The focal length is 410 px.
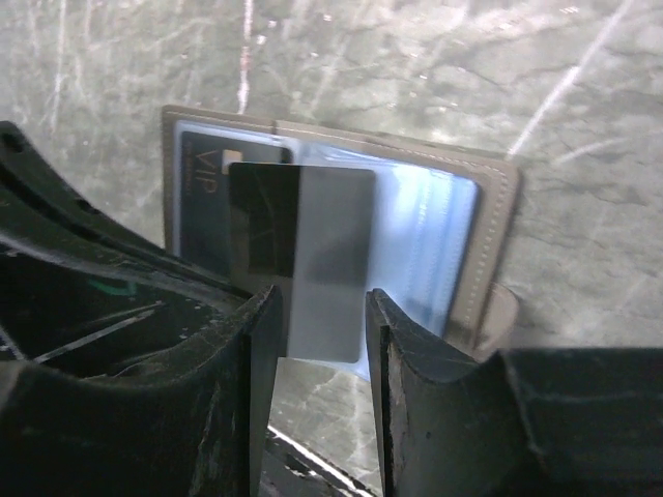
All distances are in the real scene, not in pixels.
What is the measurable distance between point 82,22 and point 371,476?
1.029ft

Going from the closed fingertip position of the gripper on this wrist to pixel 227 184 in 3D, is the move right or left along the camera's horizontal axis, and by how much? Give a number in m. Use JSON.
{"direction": "left", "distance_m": 0.046}

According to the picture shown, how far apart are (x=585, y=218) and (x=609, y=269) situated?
1.7 cm

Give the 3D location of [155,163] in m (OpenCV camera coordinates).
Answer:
(-0.109, -0.049, 0.240)

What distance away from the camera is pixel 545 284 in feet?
0.443

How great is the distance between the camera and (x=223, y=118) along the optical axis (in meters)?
0.184

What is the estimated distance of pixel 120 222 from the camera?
276mm

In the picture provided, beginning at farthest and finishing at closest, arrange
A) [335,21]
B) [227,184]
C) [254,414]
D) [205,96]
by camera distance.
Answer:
[205,96] → [227,184] → [335,21] → [254,414]

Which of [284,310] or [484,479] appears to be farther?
[284,310]

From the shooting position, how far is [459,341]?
0.490 feet

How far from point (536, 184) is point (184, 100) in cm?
17.7

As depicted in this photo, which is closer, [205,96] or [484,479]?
[484,479]

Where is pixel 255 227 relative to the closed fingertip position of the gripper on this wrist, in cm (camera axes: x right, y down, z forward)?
(-3.1, -2.4, 1.7)

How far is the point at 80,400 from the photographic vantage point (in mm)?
39

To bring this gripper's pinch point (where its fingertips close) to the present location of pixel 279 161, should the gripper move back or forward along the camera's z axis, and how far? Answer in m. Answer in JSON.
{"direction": "forward", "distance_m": 0.021}

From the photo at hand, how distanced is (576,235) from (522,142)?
0.112 ft

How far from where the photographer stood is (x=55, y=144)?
1.004 ft

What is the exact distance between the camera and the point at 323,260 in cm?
16.0

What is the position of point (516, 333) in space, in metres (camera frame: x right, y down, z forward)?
(0.062, 0.031, 0.143)

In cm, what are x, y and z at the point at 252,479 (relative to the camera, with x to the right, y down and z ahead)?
(-2.1, 5.8, 10.0)

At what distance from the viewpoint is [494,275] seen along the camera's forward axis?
143 mm

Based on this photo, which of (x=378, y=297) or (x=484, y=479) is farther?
(x=378, y=297)

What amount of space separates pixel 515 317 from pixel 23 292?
0.170 metres

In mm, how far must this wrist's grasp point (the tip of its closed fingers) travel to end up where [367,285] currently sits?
17

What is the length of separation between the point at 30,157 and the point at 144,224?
111 mm

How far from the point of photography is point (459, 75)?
0.137 meters

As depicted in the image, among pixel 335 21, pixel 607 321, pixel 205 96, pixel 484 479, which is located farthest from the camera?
pixel 205 96
